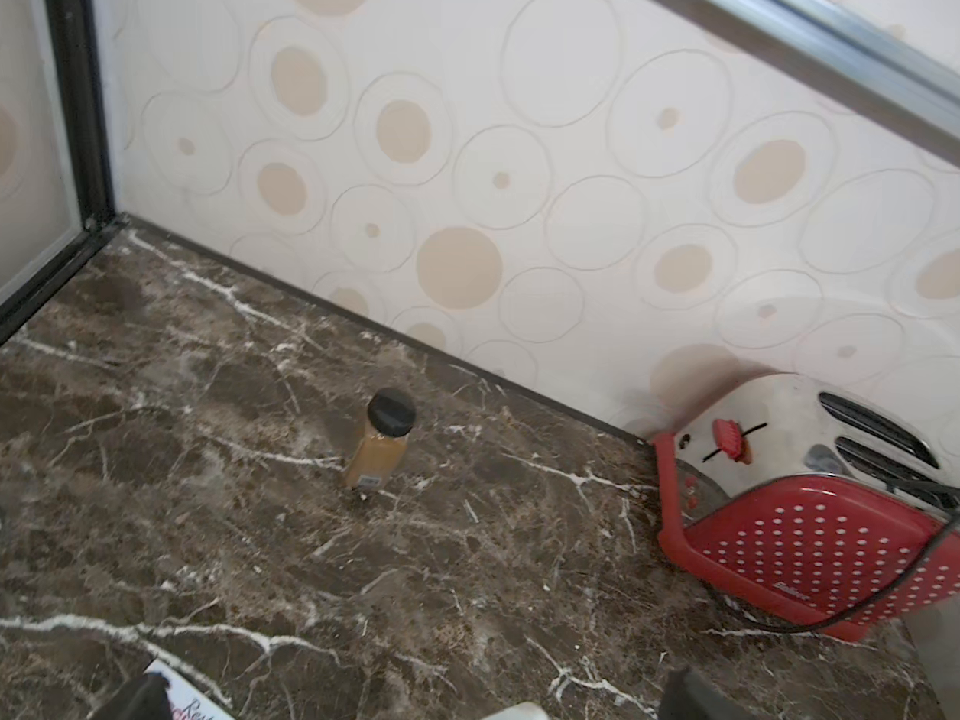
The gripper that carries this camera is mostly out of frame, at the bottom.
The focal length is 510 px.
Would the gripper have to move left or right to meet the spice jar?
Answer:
left
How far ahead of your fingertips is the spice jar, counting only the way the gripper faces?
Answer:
approx. 33.5 cm
